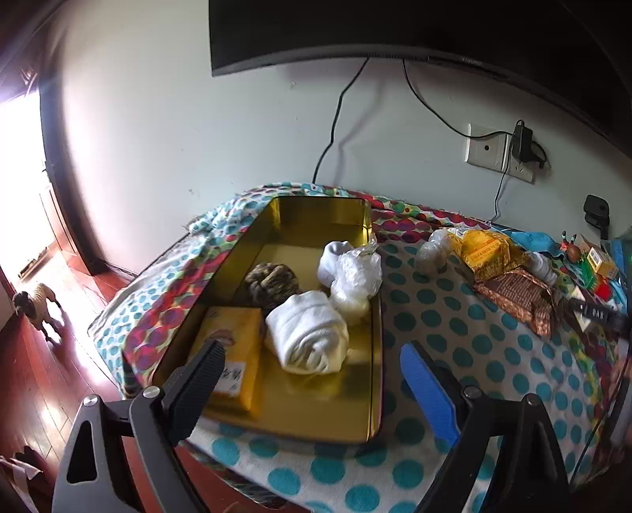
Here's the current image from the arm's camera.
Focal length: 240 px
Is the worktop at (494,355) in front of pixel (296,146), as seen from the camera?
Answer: Yes.
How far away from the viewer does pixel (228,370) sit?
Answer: The scene depth at pixel (228,370) is 6.3 inches.
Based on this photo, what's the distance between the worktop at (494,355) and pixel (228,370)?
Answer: Measured point to point, the worktop at (494,355) and pixel (228,370) are 9.8 inches apart.
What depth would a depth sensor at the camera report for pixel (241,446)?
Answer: Measured from the camera, pixel (241,446) is 5.6 inches away.
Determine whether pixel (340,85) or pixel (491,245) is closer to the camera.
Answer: When pixel (340,85) and pixel (491,245) are compared by distance to the camera, the closer is pixel (491,245).
